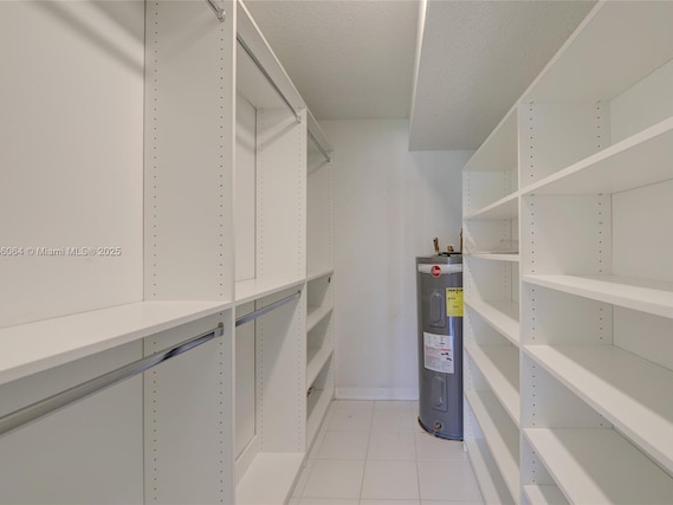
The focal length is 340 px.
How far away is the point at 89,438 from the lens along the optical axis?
0.95 meters

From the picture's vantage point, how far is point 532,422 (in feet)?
3.93

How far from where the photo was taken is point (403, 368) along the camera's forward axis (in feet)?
9.45

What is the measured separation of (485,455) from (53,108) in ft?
8.11

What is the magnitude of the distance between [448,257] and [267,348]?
4.36ft

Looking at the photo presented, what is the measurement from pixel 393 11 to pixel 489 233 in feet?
4.74

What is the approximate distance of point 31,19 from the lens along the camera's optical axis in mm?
812

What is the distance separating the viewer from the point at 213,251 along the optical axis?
3.64ft

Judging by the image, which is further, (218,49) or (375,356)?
(375,356)

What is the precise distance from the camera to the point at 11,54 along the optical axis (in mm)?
772

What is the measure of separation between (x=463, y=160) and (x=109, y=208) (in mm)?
2587

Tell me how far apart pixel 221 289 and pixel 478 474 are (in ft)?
5.57

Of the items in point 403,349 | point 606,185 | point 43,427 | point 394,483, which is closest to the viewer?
point 43,427

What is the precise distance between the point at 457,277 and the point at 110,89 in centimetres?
204

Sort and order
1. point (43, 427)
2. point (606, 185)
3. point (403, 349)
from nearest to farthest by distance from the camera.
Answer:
point (43, 427) → point (606, 185) → point (403, 349)

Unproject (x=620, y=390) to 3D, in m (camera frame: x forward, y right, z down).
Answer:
(0.87, 0.74, 0.36)

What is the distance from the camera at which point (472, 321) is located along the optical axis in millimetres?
2197

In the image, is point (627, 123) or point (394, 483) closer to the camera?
point (627, 123)

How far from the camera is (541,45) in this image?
4.79ft

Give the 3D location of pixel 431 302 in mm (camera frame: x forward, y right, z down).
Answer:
(2329, 654, 342)

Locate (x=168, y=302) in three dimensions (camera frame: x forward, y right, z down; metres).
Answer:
(1.11, -0.54, 0.16)

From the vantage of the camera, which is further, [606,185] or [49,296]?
[606,185]

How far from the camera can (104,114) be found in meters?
1.01
